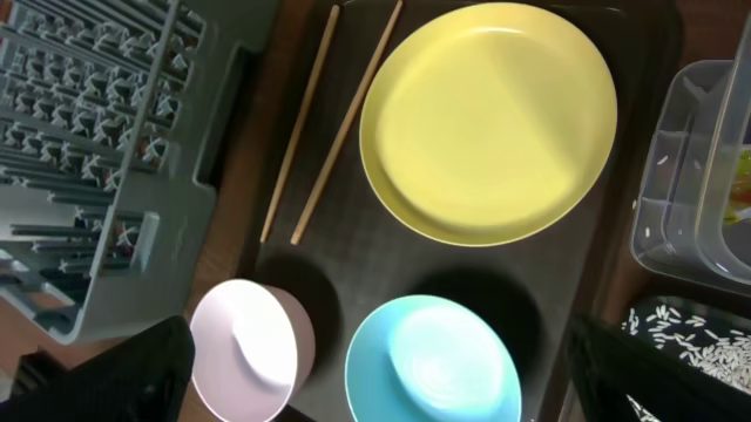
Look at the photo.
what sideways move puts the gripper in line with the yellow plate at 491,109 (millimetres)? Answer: Should be 91 millimeters right.
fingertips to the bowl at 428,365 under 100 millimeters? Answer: no
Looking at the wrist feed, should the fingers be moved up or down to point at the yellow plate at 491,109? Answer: The gripper should go up.
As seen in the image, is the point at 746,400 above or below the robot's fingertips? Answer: In the image, the point at 746,400 is below the robot's fingertips.
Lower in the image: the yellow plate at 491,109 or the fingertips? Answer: In the image, the fingertips appear lower than the yellow plate at 491,109.
